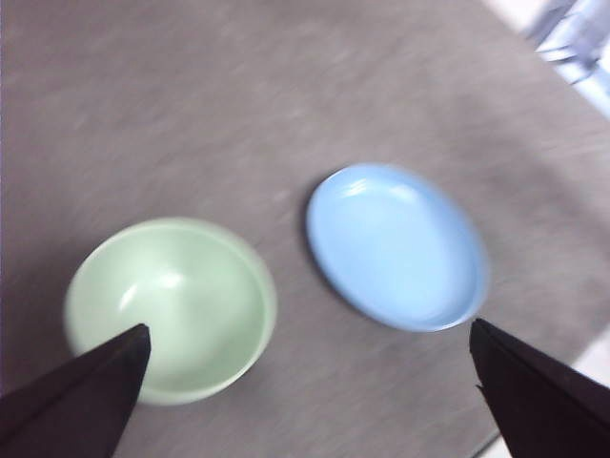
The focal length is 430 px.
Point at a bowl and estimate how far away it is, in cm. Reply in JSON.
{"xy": [172, 307], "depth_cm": 35.3}
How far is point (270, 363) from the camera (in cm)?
36.4
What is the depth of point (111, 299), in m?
0.32
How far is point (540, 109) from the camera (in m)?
0.79
